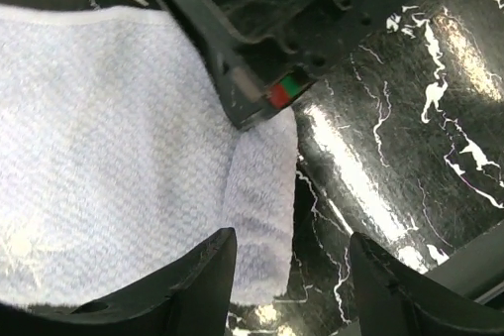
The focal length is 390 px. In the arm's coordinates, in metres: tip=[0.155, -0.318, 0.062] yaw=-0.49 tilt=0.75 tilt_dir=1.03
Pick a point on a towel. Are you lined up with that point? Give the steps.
Towel: pixel (116, 163)
Where the gripper would land if it went straight down: (289, 222)
Gap right in the picture: about -0.088 m
Gap up in the picture: about 0.029 m
Picture right, in the arm's axes = (cos(yaw), sin(yaw)) = (cos(-0.49), sin(-0.49)) = (0.882, -0.471)
Picture up, in the arm's axes = (-sin(yaw), cos(yaw)) = (0.471, 0.882)
Move = gap right * picture right + gap up * picture up = -0.088 * (0.882, -0.471) + 0.029 * (0.471, 0.882) = (-0.064, 0.067) m
Target = tip + move = (0.155, -0.318) + (-0.064, 0.067) = (0.091, -0.251) m
Distance to move = sqrt((-0.064)^2 + 0.067^2) = 0.093 m
Lined up (within 0.02 m)? 0.093 >= 0.02, so no
